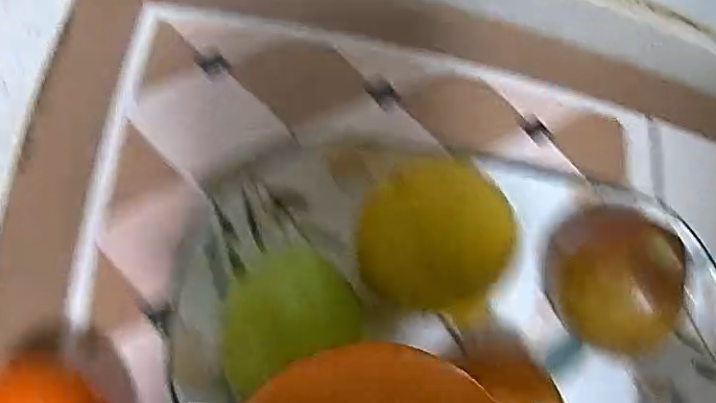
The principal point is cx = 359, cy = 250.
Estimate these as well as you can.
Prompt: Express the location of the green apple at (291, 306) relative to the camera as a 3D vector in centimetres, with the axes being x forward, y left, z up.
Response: 19.0, 2.4, -1.6

